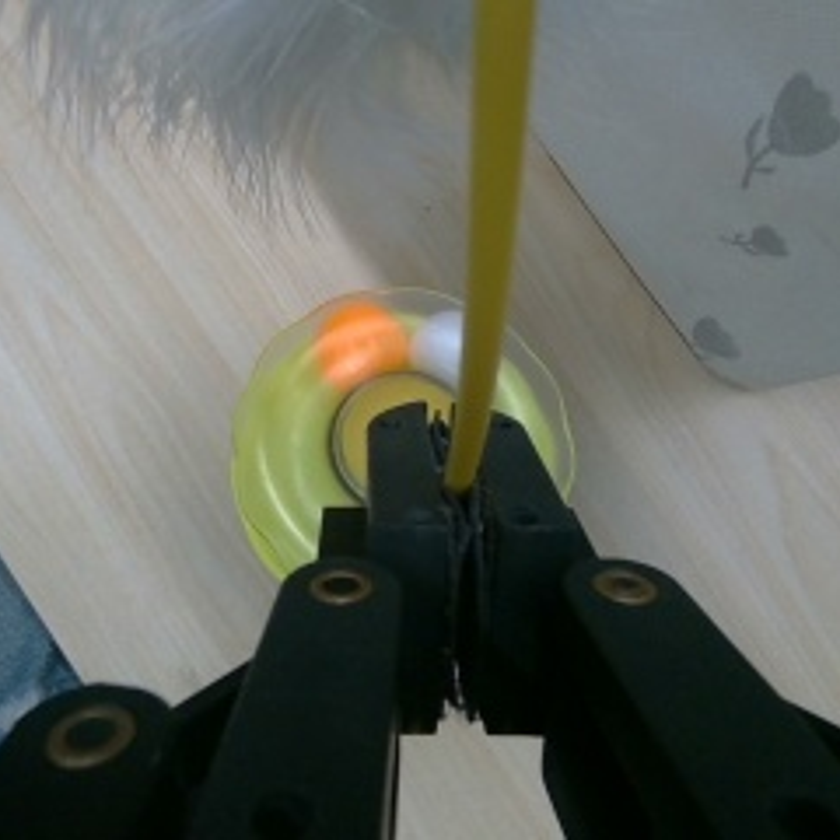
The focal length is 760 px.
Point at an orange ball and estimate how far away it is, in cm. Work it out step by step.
Location: (362, 344)
Opposite edges: (320, 357), (402, 326)
Span in the image = √((402 - 320)² + (357 - 326)²) = 88 px
Real span ≈ 2.0 cm
Depth = focal length × real span / span in the image = 760 × 2.0 / 88 = 17.3 cm
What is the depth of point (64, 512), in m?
0.28
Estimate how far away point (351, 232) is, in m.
0.29
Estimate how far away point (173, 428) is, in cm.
28.1
